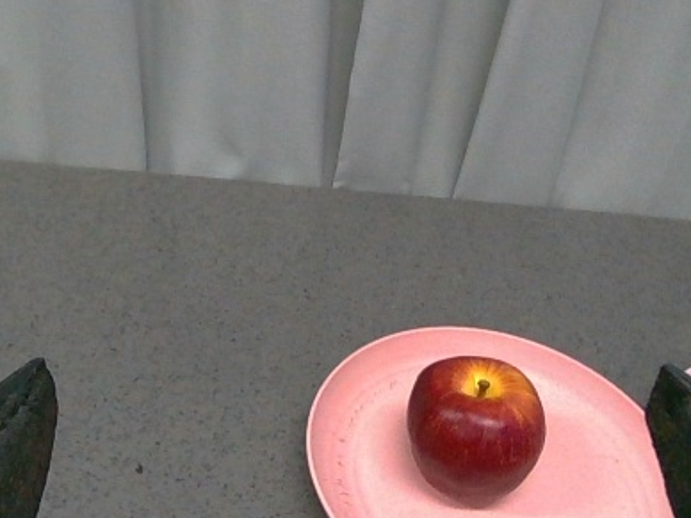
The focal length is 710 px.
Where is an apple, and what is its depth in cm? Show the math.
Location: (478, 422)
Endpoints: (475, 356), (475, 504)
Apparent size = 504 - 356 = 148 px
Physical size ≈ 8.3 cm
Distance from the camera = focal length · physical size / apparent size = 710 · 8.3 / 148 = 39.8 cm
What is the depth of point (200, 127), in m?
0.736
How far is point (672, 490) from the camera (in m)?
0.093
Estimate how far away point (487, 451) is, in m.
0.381
